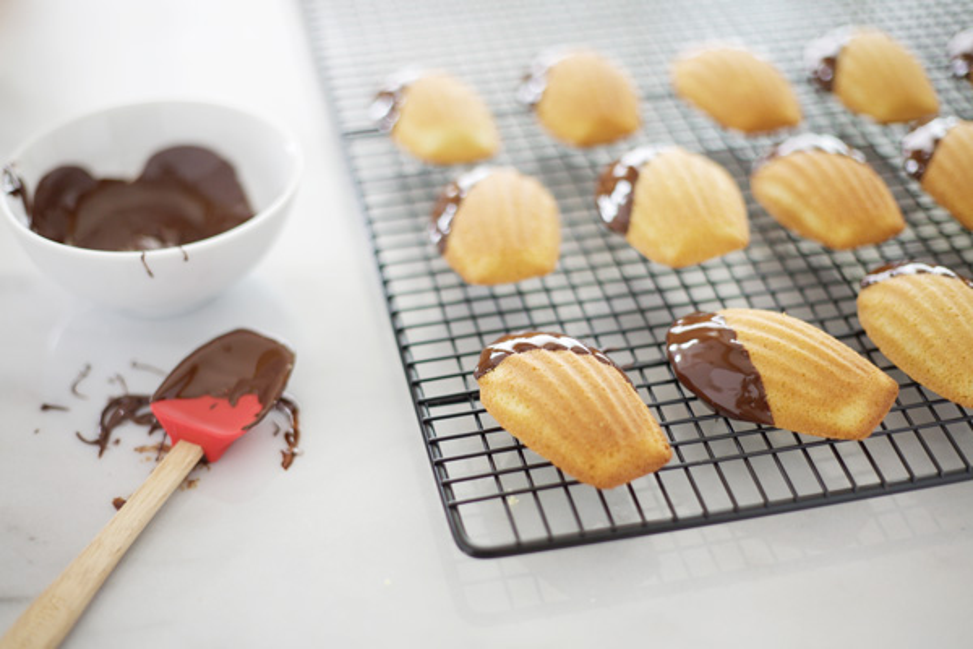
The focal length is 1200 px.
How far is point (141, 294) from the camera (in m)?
0.39
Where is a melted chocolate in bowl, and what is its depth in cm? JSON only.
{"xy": [141, 203], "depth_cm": 44.2}
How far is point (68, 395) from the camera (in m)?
0.40
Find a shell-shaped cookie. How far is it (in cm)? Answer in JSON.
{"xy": [779, 373], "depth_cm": 37.5}
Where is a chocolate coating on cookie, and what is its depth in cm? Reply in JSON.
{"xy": [532, 344], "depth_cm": 38.2}
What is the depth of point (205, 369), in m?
0.39
